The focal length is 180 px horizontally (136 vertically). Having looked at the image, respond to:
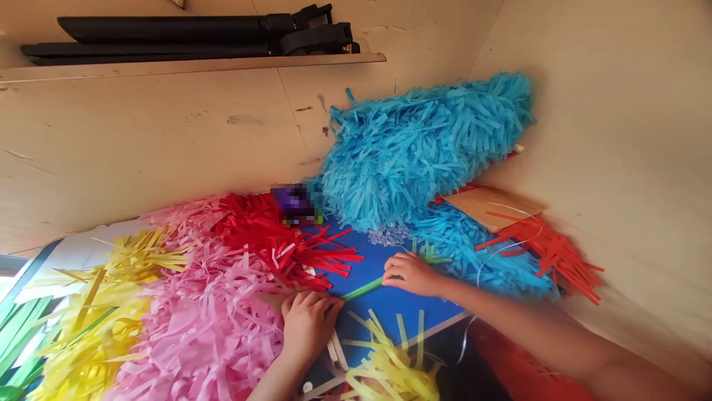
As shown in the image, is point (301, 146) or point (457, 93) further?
point (301, 146)

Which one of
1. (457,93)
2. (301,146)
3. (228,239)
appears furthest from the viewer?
(301,146)

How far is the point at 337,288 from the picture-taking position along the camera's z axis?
0.375 m

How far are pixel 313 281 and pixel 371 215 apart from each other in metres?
0.239

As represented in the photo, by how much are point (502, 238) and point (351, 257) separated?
388mm

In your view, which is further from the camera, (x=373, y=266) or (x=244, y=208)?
(x=244, y=208)

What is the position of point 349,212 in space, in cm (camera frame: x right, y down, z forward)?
(-3.2, 4.5, 48.8)

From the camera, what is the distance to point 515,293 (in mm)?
360

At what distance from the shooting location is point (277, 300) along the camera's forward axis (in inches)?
13.47

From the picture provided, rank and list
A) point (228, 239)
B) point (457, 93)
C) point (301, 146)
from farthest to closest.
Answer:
point (301, 146) > point (228, 239) > point (457, 93)

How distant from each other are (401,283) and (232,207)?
50.7 cm

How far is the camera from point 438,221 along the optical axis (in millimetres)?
479

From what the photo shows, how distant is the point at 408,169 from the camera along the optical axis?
413mm

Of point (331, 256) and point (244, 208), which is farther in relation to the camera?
point (244, 208)

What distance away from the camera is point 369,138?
426mm

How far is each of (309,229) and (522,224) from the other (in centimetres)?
57.1

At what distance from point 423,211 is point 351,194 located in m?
0.216

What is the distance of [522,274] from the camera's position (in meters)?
0.381

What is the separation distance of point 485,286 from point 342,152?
52.5 centimetres

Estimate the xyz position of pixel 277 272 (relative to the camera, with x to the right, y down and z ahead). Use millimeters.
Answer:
(-174, 199, 367)

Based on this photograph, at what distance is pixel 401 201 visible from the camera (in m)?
0.467

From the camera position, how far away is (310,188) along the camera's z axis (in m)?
0.565

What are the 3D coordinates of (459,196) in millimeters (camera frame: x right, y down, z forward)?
(291, -16, 517)
